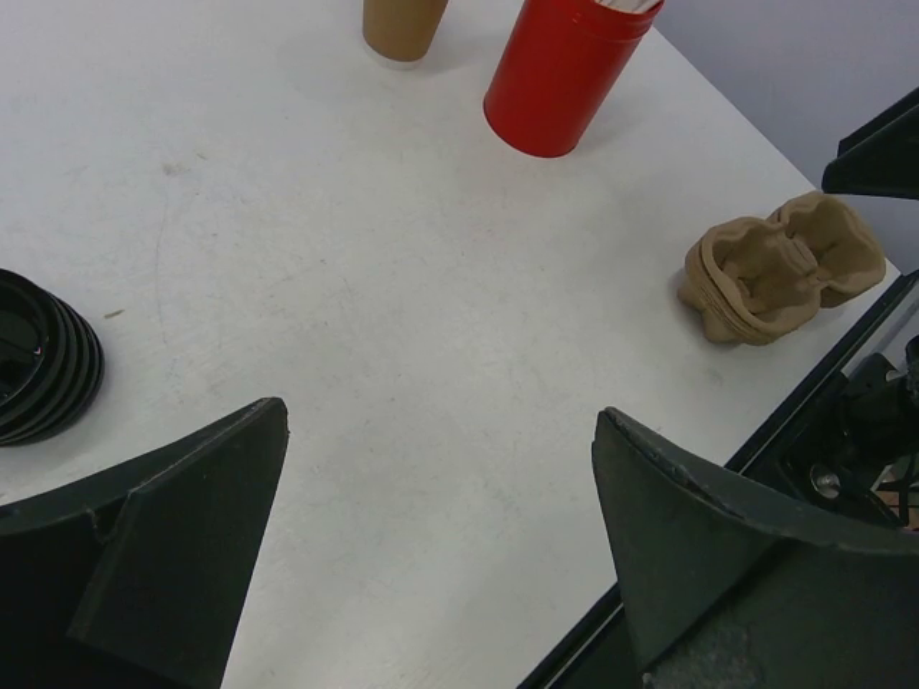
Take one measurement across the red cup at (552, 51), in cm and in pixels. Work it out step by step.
Physical size ≈ 9.8 cm
Edges: (514, 27), (610, 88)
Size in pixels = √((610 − 514)² + (88 − 27)²) = 114 px
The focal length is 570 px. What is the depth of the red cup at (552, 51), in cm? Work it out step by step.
Depth = focal length × physical size / size in pixels = 570 × 9.8 / 114 = 49.0 cm
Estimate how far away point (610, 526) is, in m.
0.132
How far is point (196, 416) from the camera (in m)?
0.358
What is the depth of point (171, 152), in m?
0.434
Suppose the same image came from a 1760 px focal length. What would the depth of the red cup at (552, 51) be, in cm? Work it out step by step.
Depth = focal length × physical size / size in pixels = 1760 × 9.8 / 114 = 151.3 cm
